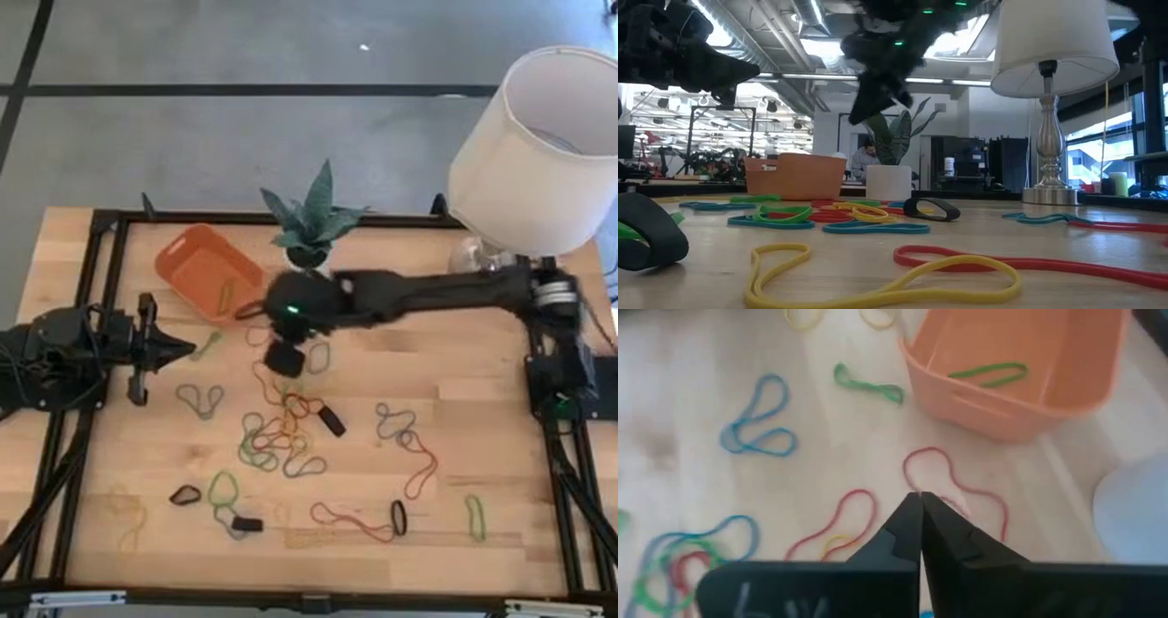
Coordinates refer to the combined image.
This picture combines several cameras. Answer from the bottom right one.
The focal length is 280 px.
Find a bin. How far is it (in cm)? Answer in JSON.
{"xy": [996, 404], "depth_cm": 18.9}
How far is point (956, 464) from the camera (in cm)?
24.6
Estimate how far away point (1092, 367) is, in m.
0.20
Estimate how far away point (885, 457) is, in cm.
25.1
